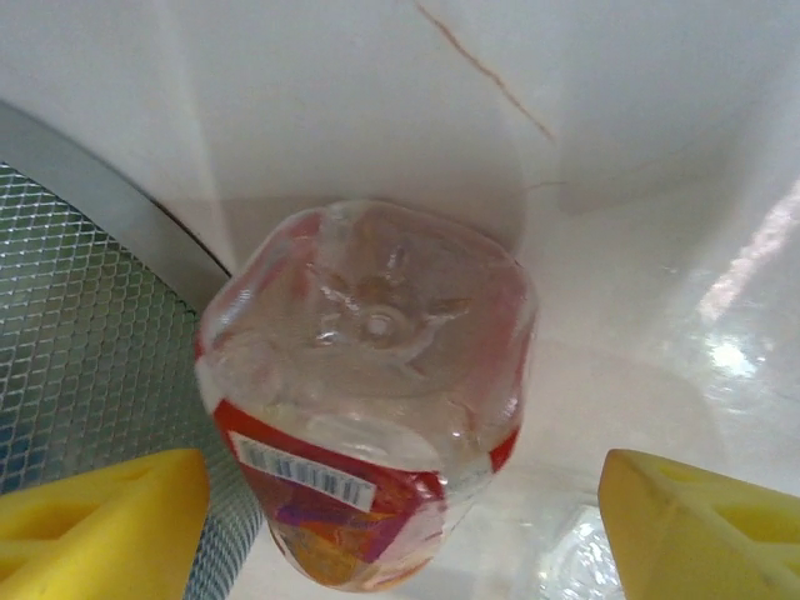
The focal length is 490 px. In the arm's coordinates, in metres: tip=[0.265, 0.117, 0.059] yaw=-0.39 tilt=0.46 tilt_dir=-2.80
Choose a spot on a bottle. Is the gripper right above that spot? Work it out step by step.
Bottle: pixel (363, 353)
Where the gripper would land: (404, 475)
Gap right in the picture ~ -0.011 m
Gap up in the picture ~ 0.024 m
Picture right, in the arm's axes = (cos(yaw), sin(yaw)) = (cos(-0.39), sin(-0.39)) = (0.925, -0.380)
Picture up, in the arm's axes = (-sin(yaw), cos(yaw)) = (0.380, 0.925)
Move = gap right * picture right + gap up * picture up = -0.011 * (0.925, -0.380) + 0.024 * (0.380, 0.925) = (-0.001, 0.026) m
New position = tip + move = (0.265, 0.117) + (-0.001, 0.026) = (0.264, 0.143) m
Length of the move = sqrt((-0.001)**2 + 0.026**2) = 0.026 m
Lined up (within 0.02 m)? 0.026 >= 0.02, so no
